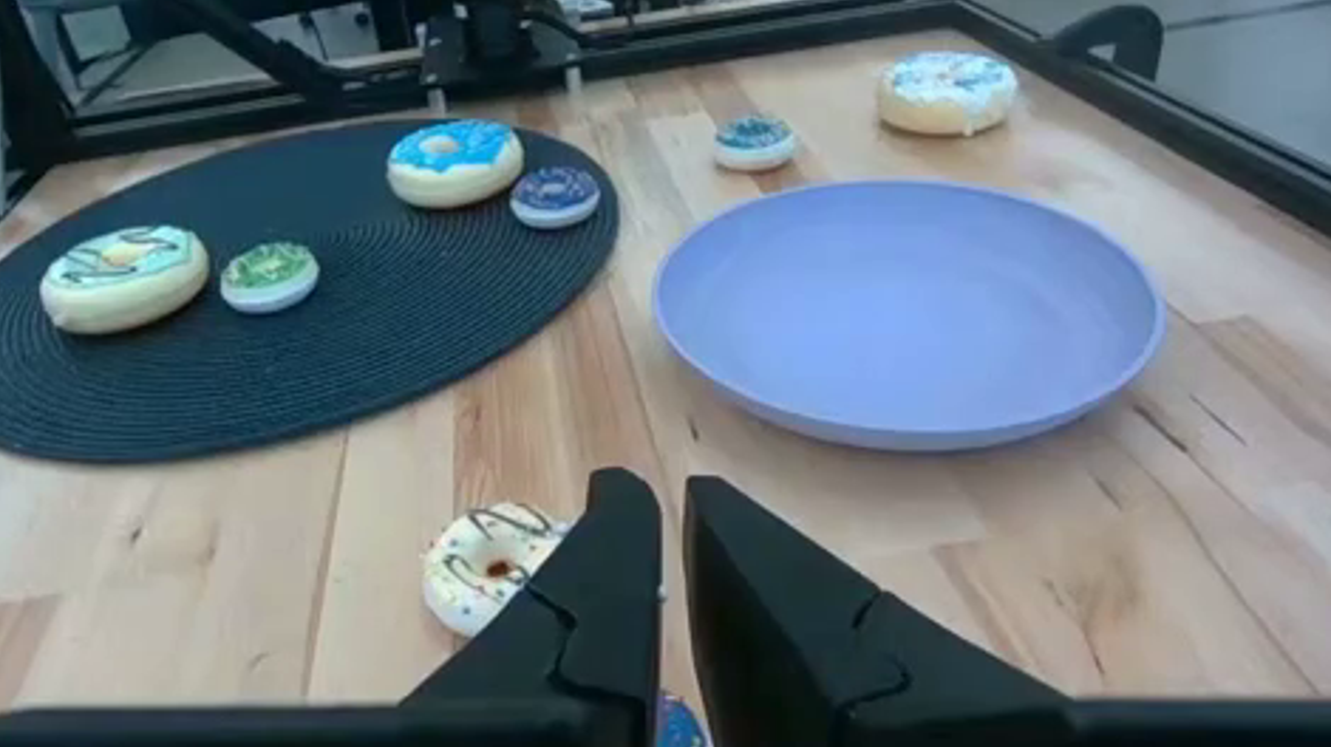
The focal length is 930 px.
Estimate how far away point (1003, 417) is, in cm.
33.0
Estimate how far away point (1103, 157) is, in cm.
51.3
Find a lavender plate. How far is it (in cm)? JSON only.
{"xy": [907, 315], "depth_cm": 39.3}
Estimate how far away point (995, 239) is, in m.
0.42
